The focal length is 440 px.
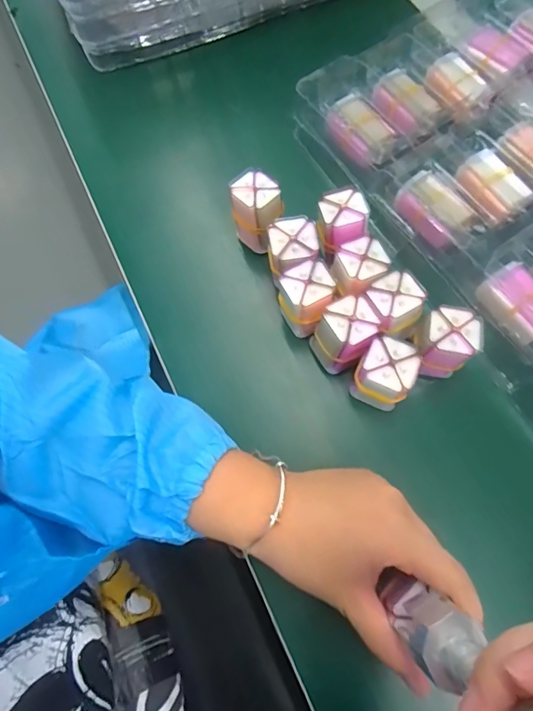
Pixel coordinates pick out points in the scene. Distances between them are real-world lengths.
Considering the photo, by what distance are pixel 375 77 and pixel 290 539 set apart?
0.383 meters

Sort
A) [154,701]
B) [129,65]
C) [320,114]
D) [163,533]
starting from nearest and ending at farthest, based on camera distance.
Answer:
[163,533], [154,701], [320,114], [129,65]

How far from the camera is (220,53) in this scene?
454 millimetres

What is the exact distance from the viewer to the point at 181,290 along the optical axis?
35.9 cm

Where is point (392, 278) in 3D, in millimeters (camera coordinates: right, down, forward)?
(87, -53, 296)

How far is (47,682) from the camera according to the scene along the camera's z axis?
0.232 metres

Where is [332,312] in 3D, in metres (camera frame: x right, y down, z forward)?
(0.044, -0.029, 0.289)

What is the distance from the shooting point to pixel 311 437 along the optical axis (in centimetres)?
34.0

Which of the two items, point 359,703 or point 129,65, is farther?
point 129,65

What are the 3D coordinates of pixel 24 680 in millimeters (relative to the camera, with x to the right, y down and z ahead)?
(-114, 153, 224)

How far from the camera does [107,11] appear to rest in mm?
384

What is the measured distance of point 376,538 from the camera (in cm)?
24.8

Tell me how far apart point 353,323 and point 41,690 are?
25.3 cm

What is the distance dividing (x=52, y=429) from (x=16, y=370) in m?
0.041

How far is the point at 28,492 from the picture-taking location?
261 mm

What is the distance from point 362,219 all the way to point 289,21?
0.305 m

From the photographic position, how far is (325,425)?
34.1cm

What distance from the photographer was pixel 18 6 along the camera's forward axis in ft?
1.561

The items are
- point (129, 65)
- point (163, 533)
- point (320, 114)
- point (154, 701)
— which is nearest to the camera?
point (163, 533)

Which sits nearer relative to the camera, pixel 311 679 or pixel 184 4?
pixel 311 679

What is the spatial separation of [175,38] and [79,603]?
1.618 ft

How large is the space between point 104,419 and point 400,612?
19.8cm

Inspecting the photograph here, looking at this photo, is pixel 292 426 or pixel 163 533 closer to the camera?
pixel 163 533
